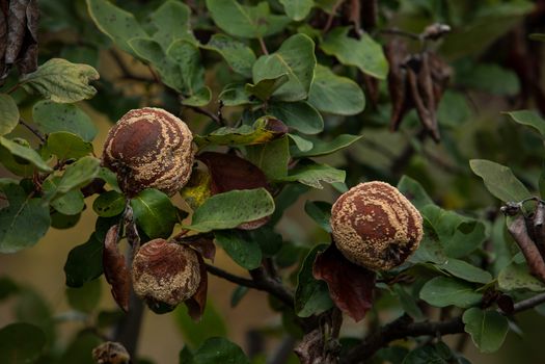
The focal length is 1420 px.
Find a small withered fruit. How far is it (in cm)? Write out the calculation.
Position in the image: (376, 226)
Endpoints: (334, 203), (416, 248)
Apparent span = sqrt((416 - 334)^2 + (248 - 203)^2) = 94 px
Real span: about 6.0 cm
Depth = focal length * real span / apparent span = 1420 * 6.0 / 94 = 90.6 cm
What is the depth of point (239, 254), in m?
0.945
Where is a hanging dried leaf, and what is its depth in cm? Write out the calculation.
Position in the image: (398, 81)
Endpoints: (396, 39), (397, 129)
Apparent span = sqrt((397 - 396)^2 + (129 - 39)^2) = 90 px
Real span: about 7.4 cm
Depth = focal length * real span / apparent span = 1420 * 7.4 / 90 = 116.8 cm
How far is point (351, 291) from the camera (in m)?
0.944
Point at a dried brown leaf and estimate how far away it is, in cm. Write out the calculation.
Position in the image: (116, 268)
Endpoints: (109, 229), (125, 311)
Apparent span = sqrt((125 - 109)^2 + (311 - 229)^2) = 84 px
Real span: about 5.3 cm
Depth = focal length * real span / apparent span = 1420 * 5.3 / 84 = 89.6 cm
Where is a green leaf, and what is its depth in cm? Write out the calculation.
Position in the image: (232, 209)
Endpoints: (184, 227), (272, 199)
Apparent span = sqrt((272 - 184)^2 + (227 - 199)^2) = 92 px
Real span: about 6.0 cm
Depth = focal length * real span / apparent span = 1420 * 6.0 / 92 = 92.6 cm
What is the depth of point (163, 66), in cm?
103.7
